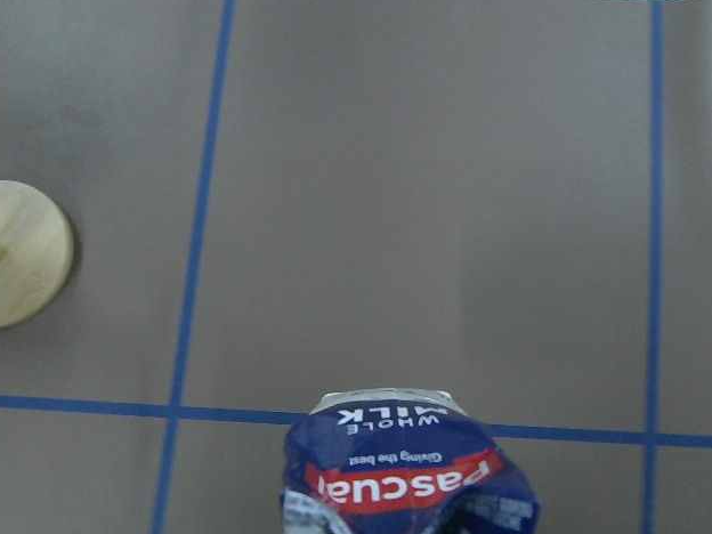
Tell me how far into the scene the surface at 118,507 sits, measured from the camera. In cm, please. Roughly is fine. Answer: About 42 cm.
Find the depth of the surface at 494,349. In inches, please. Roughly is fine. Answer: It's about 17 in away.
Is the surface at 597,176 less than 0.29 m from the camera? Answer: no
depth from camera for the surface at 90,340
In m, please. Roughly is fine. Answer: I'd estimate 0.44 m.
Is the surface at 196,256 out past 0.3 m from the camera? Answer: yes
